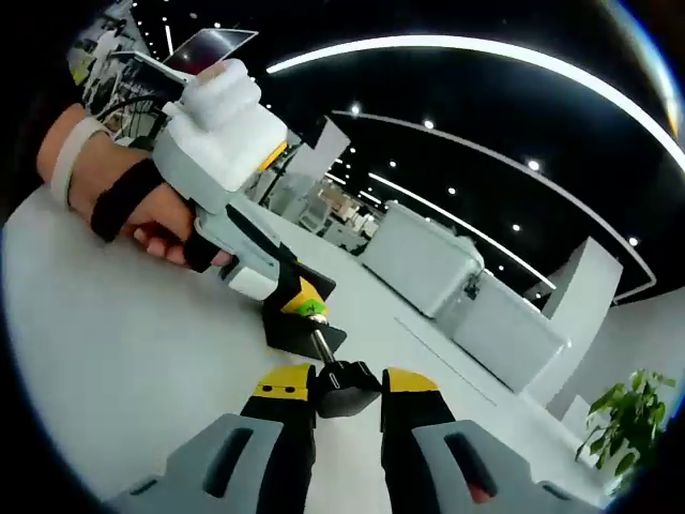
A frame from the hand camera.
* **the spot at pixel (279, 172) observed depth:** 1.650 m.
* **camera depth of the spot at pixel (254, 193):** 1.817 m.
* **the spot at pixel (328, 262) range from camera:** 0.530 m.
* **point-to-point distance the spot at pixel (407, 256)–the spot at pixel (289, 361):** 0.694 m.
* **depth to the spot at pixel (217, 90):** 0.070 m.
